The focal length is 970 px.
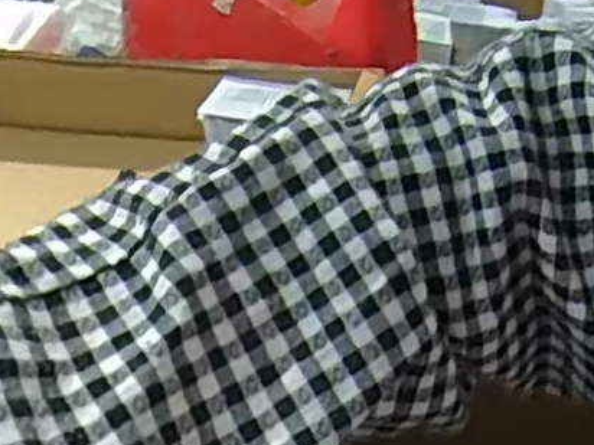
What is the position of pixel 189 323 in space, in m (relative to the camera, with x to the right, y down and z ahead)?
(-0.025, 0.023, 0.229)

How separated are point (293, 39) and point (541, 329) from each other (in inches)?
11.95

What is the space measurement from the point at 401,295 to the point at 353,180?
0.032 m

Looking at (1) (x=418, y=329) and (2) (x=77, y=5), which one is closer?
(1) (x=418, y=329)

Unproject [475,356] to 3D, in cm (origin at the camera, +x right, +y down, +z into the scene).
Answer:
(5.0, 3.7, 26.9)

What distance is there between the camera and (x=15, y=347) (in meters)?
0.218

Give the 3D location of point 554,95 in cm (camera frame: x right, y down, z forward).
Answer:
(7.2, -3.6, 26.6)

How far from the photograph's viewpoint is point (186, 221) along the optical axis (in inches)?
9.51

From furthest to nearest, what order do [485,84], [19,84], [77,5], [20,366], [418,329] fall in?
[77,5] → [19,84] → [485,84] → [418,329] → [20,366]

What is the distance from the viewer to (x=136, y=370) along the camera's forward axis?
22.1 cm

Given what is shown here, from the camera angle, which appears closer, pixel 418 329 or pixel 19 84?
pixel 418 329

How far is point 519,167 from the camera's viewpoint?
9.87 inches

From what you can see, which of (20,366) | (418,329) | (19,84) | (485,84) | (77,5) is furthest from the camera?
(77,5)

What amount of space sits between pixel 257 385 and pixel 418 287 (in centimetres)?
4.6

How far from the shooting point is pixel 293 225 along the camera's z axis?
9.69 inches

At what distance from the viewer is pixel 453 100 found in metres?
0.263

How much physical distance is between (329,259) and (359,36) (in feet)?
1.019

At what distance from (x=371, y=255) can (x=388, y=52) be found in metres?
0.325

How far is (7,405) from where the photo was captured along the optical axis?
0.206 metres

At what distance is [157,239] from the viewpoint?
0.795 feet

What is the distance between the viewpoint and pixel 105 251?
0.816ft
